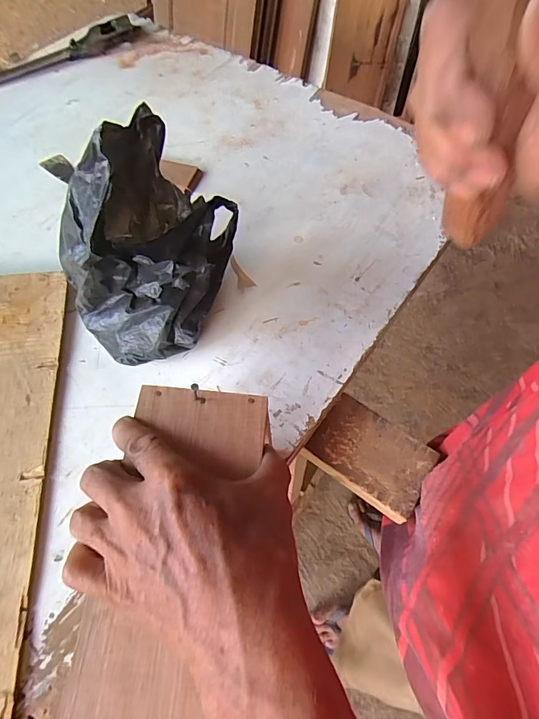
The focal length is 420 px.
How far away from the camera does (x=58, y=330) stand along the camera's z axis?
51.1cm

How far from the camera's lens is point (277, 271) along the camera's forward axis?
0.558 meters

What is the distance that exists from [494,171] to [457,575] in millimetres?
259

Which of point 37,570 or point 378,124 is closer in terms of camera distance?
point 37,570

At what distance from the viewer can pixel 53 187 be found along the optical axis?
64.7cm

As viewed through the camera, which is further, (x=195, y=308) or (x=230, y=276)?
(x=230, y=276)

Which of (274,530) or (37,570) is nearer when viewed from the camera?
(274,530)

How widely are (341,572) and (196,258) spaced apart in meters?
1.038

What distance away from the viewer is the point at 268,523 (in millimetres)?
223

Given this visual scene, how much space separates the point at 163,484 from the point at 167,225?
0.357m

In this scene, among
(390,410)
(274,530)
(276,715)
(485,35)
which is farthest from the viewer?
(390,410)

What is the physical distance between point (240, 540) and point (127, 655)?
0.099 m

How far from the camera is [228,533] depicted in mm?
207

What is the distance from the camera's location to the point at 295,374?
19.16 inches

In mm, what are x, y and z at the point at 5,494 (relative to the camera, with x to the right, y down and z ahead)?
(-261, 133, 415)

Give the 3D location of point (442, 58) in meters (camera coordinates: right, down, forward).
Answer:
(0.067, -0.117, 0.163)

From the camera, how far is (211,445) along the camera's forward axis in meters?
0.283

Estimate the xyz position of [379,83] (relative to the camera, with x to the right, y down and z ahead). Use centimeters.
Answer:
(46.7, -117.5, 178.8)

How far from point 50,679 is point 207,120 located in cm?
78.2

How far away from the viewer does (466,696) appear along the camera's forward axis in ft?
0.878

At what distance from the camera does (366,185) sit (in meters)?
0.640

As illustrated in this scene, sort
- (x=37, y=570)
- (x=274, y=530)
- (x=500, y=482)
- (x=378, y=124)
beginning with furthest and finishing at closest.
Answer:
(x=378, y=124), (x=37, y=570), (x=500, y=482), (x=274, y=530)

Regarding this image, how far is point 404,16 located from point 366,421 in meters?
1.819
